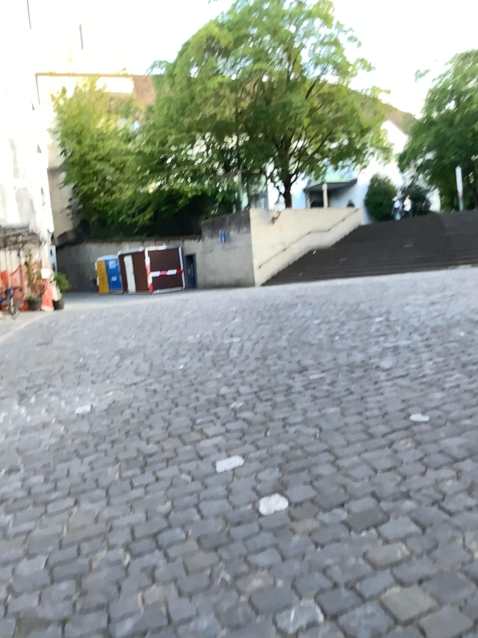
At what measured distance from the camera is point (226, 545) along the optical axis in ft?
7.42

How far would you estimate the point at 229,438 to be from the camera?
3498 mm

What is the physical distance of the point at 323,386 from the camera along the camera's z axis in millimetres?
4500

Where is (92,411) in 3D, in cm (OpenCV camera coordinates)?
(-130, 89, 473)

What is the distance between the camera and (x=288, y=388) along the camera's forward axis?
4.54 meters

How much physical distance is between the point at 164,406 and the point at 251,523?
7.11 ft

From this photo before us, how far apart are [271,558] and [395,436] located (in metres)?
1.34

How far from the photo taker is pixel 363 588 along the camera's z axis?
1.88 m

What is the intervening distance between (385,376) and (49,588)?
3.22 meters

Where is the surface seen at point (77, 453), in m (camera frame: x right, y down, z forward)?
(-1.10, 0.97, 3.62)

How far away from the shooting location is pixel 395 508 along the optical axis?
7.75ft

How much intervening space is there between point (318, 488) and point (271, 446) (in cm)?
66

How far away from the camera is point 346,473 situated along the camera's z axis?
2.77m

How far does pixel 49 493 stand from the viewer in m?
3.01

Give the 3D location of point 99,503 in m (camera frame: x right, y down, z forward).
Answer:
(-0.74, 1.02, 2.81)

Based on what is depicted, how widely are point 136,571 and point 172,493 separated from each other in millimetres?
658

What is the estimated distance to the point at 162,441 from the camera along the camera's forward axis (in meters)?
3.62
